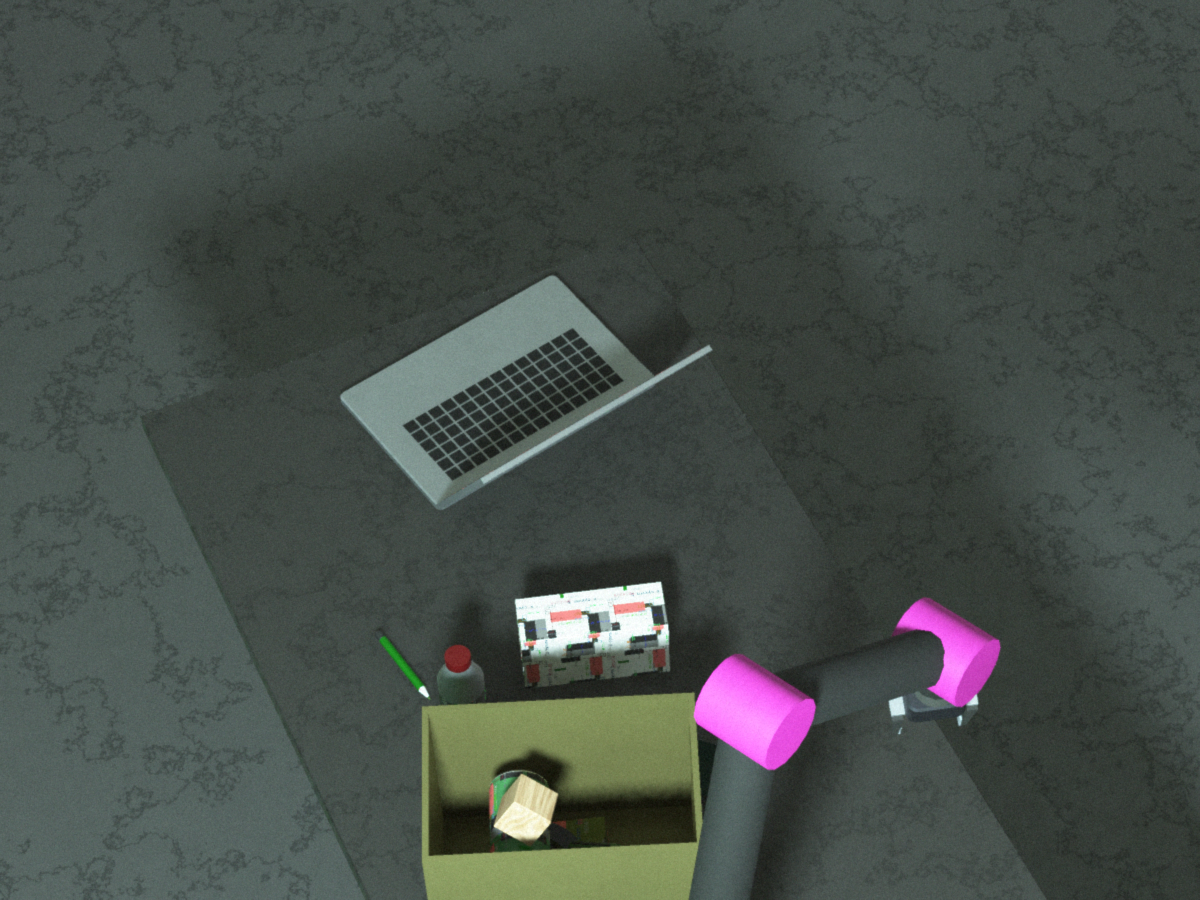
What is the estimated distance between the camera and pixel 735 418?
4.211m

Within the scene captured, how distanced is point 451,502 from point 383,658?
214 millimetres

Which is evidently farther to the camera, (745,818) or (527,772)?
(527,772)

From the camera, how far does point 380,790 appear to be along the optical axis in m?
3.884

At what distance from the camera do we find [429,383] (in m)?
4.252

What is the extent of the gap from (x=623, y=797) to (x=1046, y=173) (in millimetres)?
1979

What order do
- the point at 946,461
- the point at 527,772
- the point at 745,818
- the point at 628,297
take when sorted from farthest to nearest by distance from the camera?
the point at 946,461 → the point at 628,297 → the point at 527,772 → the point at 745,818

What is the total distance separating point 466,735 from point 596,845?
0.619ft

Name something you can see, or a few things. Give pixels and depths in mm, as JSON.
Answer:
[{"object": "block", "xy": [526, 810], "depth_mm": 3603}, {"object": "pen", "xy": [401, 663], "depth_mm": 3983}]

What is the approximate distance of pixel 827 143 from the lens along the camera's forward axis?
553.8cm

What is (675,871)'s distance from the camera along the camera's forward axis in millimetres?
3595

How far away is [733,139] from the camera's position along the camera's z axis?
5553 millimetres

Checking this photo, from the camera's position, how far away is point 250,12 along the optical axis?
578.9 cm

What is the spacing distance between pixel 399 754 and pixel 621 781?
281 millimetres

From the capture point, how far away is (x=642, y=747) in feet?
12.315

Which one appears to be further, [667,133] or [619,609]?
[667,133]

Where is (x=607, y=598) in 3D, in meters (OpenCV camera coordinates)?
(0.009, 0.174, 3.927)

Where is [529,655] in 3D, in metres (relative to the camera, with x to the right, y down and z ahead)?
(-0.082, 0.240, 3.913)
